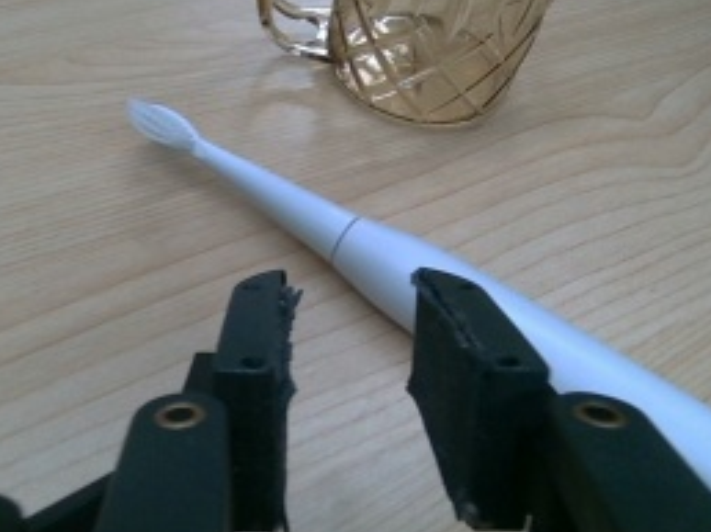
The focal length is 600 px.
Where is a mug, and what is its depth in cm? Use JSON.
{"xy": [428, 23], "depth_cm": 18.8}
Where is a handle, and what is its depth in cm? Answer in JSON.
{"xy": [312, 48], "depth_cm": 22.6}
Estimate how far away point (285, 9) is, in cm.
22.5
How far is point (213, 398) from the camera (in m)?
0.076
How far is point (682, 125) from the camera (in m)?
0.228
